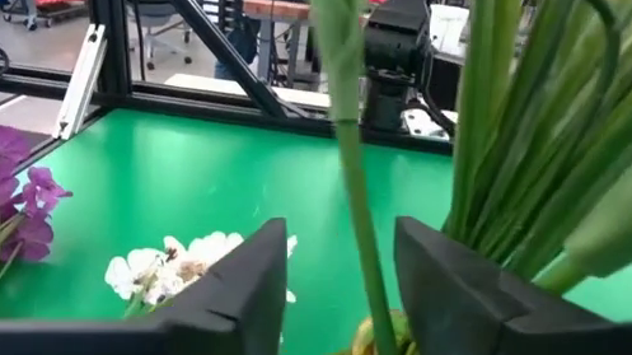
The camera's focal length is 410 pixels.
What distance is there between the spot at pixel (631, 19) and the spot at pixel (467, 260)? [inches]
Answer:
2.7 in
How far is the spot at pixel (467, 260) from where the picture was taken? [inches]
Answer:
3.2 in
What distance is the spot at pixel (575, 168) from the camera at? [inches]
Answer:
4.0 in
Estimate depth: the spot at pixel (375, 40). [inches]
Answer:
19.1 in
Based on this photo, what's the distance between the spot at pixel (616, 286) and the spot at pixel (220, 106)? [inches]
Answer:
18.5 in
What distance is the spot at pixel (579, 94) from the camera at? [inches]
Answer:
4.0 in
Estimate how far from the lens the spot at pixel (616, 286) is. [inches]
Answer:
13.9 in
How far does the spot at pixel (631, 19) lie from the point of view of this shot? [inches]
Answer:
3.7 in
